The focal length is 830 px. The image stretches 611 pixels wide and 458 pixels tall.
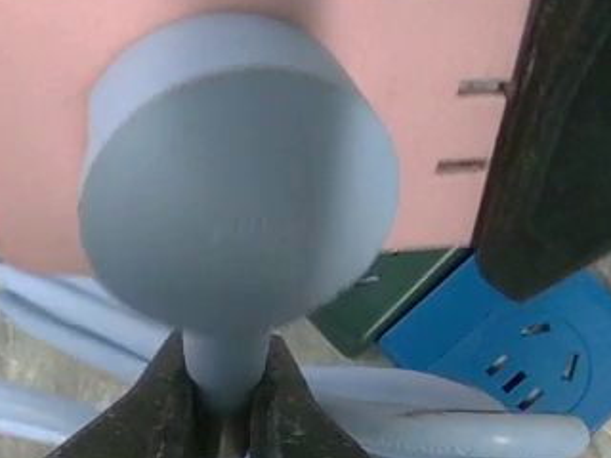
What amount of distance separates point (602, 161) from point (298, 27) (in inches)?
1.77

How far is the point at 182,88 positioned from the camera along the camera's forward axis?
0.081 metres

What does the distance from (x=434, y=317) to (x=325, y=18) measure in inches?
6.08

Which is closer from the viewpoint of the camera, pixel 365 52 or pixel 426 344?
pixel 365 52

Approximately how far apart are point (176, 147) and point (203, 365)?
0.134 feet

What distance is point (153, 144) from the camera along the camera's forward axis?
0.082m

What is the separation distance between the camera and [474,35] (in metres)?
0.104

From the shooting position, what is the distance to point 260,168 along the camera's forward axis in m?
0.084

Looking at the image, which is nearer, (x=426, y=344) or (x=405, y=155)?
(x=405, y=155)

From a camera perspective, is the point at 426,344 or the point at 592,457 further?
the point at 592,457

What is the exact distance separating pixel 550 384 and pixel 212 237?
0.168 meters

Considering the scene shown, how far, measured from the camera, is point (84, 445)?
91 millimetres

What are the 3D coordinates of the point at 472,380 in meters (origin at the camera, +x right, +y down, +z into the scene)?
(0.047, 0.043, 0.234)

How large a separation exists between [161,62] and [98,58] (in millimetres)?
12

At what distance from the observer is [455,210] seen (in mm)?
121

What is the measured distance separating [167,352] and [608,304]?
0.482 ft

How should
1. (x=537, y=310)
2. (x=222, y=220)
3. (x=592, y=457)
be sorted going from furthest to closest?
(x=592, y=457), (x=537, y=310), (x=222, y=220)

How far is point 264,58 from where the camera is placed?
0.083m

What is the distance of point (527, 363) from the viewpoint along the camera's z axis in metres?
0.231

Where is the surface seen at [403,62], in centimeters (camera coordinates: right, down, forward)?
(1.2, -2.1, 10.4)

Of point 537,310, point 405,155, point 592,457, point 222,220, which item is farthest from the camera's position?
point 592,457

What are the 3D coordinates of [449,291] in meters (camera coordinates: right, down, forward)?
(0.042, 0.018, 0.240)

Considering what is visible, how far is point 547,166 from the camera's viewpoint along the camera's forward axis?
11.0cm
